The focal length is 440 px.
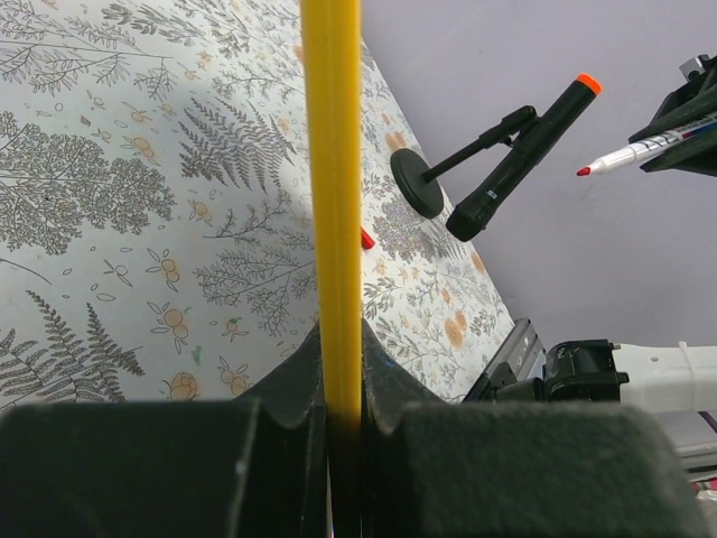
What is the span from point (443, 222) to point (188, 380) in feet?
1.699

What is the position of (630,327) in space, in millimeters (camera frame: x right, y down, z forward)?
(453, 88, 702)

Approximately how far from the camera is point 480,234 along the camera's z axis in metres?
0.793

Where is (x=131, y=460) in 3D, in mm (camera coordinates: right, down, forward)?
(-16, 14, 32)

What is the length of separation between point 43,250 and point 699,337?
82.1 cm

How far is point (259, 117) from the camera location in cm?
43.6

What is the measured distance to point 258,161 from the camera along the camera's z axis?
405 millimetres

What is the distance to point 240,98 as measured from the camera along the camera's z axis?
0.427m

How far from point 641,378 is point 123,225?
47.6 centimetres

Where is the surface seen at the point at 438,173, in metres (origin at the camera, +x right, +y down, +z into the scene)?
(0.130, -0.147, 0.645)

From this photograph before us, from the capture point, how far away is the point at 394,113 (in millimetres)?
743

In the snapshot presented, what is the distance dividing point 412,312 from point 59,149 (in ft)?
1.193

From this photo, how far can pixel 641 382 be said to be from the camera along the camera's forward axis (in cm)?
42.7

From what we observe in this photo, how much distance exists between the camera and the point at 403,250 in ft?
1.805

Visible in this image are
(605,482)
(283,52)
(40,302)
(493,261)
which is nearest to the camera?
(605,482)

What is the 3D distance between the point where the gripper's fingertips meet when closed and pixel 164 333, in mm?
161

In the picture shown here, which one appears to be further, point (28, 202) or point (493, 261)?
point (493, 261)

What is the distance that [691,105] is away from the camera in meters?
0.222

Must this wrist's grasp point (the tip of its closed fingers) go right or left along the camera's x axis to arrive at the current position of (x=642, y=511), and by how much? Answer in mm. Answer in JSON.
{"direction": "right", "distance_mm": 22}

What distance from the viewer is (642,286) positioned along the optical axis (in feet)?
2.234

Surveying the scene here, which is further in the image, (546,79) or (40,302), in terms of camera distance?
(546,79)

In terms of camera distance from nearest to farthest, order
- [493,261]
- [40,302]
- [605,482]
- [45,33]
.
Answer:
[605,482] < [40,302] < [45,33] < [493,261]

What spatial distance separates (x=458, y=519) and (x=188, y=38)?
0.469 metres

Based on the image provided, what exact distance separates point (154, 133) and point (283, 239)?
13.0cm

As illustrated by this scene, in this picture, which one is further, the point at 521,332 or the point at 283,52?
the point at 521,332

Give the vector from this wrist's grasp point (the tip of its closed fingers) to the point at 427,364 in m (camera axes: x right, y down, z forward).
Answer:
(0.086, 0.082, 0.329)

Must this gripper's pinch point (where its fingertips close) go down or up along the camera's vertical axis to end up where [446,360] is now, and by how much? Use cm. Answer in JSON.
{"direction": "down", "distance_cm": 8.4}
